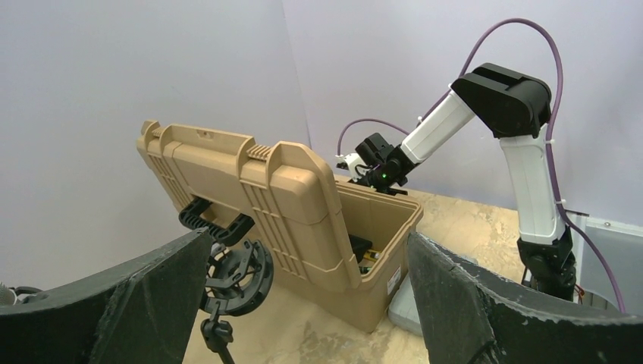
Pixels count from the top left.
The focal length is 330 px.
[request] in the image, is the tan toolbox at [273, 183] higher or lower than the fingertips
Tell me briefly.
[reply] The tan toolbox at [273, 183] is higher in the image.
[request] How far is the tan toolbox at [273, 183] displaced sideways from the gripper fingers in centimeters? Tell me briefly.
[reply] About 5 centimetres left.
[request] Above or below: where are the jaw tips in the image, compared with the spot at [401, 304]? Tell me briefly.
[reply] In the image, the jaw tips are above the spot at [401, 304].
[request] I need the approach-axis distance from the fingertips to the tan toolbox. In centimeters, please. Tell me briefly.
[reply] 17 centimetres more.
